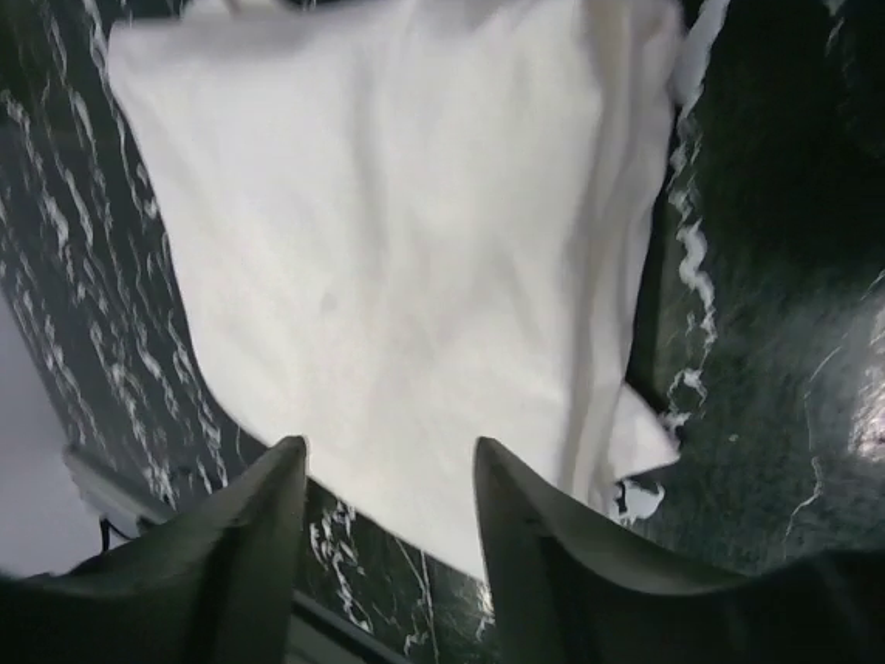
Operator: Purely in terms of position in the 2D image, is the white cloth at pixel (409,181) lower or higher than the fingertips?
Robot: Higher.
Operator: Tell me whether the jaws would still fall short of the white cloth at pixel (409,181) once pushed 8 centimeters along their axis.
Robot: Yes.
